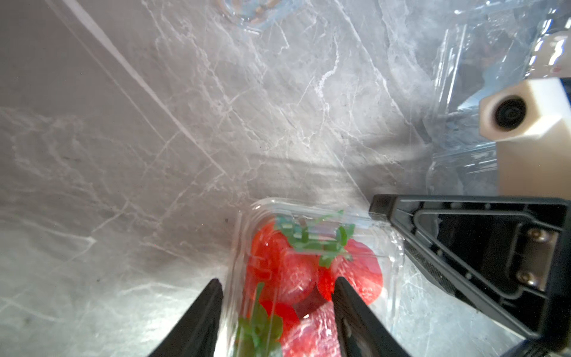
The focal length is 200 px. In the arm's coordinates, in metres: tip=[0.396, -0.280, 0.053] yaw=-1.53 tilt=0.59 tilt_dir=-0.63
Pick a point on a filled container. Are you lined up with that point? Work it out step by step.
Filled container: pixel (309, 205)
Where the gripper would land: (280, 288)
Offset right in the image ≈ 0.036 m
Offset up in the image ≈ 0.030 m
Image right, in the arm's axes = (cos(yaw), sin(yaw)) = (cos(-1.53), sin(-1.53)) = (0.041, -0.999)
Image up, in the arm's axes = (-sin(yaw), cos(yaw)) = (0.999, 0.041)
Move = offset right · image right + offset up · image up = 0.036 · (0.041, -0.999) + 0.030 · (0.999, 0.041) = (0.031, -0.035) m
New position = tip + move = (0.396, -0.280) + (0.031, -0.035) = (0.427, -0.315) m
Distance to move = √(0.031² + (-0.035)²) = 0.047 m
Lined up (within 0.02 m)? 0.047 ≥ 0.02, so no
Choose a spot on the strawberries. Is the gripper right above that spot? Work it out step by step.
Strawberries: pixel (291, 277)
Where the gripper would land: (280, 288)
Offset right in the image ≈ 0.002 m
Offset up in the image ≈ 0.008 m
Image right, in the arm's axes = (cos(yaw), sin(yaw)) = (cos(-1.53), sin(-1.53)) = (0.041, -0.999)
Image up, in the arm's axes = (-sin(yaw), cos(yaw)) = (0.999, 0.041)
Move = offset right · image right + offset up · image up = 0.002 · (0.041, -0.999) + 0.008 · (0.999, 0.041) = (0.008, -0.002) m
New position = tip + move = (0.396, -0.280) + (0.008, -0.002) = (0.404, -0.282) m
Distance to move = √(0.008² + (-0.002)²) = 0.008 m
Lined up (within 0.02 m)? 0.008 < 0.02, so yes
